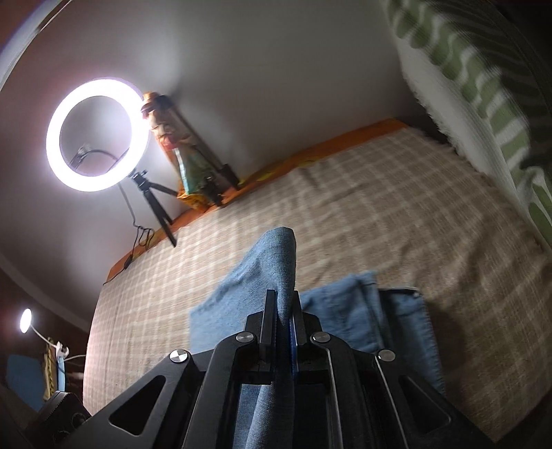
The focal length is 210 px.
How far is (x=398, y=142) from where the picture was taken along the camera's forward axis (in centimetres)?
35.5

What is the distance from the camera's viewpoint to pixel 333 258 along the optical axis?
0.276 metres

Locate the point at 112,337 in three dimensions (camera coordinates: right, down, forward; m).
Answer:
(-0.452, 0.269, 0.403)

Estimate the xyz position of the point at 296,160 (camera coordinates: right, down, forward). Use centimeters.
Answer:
(4.5, -18.7, 47.7)

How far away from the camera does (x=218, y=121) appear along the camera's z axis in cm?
41.8

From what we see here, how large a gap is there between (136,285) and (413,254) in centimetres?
61.9

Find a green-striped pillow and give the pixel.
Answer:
(483, 96)

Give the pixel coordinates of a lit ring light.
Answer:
(98,135)

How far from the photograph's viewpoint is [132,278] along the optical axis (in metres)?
0.515

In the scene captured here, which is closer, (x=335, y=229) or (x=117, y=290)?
(x=335, y=229)

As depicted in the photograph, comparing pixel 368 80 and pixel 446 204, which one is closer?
pixel 446 204

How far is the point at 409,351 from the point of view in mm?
141

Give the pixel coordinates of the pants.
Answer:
(279, 262)

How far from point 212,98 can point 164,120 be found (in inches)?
4.94

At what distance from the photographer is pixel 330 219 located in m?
0.320

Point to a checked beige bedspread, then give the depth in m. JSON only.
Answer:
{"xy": [379, 214], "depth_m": 0.282}

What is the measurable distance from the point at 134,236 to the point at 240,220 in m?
0.454

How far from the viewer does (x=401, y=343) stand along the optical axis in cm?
14.6

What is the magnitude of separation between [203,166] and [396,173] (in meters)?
0.384

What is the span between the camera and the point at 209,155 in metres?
0.427

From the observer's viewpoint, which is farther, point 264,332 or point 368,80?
point 368,80
